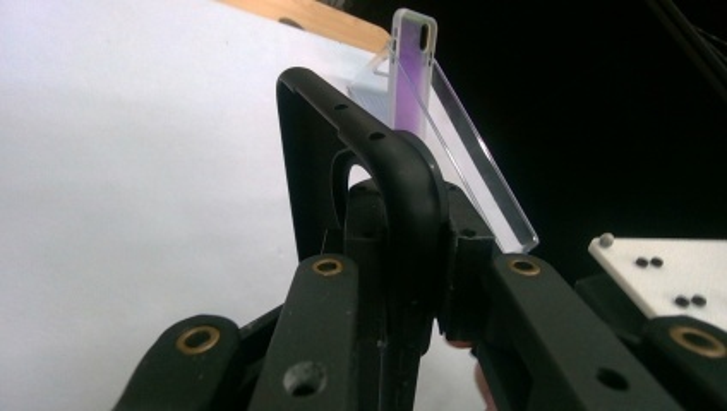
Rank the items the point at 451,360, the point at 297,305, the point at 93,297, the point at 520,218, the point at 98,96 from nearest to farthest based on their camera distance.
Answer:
the point at 297,305 → the point at 93,297 → the point at 98,96 → the point at 451,360 → the point at 520,218

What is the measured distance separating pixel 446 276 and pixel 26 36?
0.920 feet

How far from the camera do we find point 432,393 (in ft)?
0.984

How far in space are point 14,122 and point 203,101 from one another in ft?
0.374

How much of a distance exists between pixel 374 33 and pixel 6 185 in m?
0.551

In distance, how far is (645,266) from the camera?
154mm

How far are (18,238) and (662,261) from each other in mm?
288

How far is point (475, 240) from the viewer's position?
80mm

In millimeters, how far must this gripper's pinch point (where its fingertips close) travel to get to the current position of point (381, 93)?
355

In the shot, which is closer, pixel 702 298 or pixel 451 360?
pixel 702 298

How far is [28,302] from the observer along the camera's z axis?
6.46 inches

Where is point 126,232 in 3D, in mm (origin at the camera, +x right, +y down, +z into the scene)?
(-131, 15, 205)

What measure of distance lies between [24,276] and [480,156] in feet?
1.337

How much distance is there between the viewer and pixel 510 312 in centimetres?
6.6

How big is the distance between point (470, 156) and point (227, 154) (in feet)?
0.943

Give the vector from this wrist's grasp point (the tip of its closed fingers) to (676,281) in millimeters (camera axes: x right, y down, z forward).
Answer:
(115, 28, 36)

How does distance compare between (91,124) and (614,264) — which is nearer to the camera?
(614,264)

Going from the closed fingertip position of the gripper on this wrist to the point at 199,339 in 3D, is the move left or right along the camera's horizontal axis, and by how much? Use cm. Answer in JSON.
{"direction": "left", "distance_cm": 3.7}

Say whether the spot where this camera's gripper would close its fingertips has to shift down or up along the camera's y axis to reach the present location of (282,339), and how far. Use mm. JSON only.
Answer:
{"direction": "down", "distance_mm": 18}

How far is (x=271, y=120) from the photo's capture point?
324 millimetres

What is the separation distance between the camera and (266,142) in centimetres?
30.8

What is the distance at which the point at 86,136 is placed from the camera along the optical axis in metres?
0.214

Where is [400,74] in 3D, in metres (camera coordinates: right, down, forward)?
(0.039, -0.140, 0.395)

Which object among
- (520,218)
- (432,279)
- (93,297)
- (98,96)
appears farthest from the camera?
(520,218)

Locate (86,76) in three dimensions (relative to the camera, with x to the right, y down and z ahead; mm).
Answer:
(-174, -81, 231)

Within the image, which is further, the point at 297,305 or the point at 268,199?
the point at 268,199

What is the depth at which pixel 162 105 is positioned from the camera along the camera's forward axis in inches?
10.15
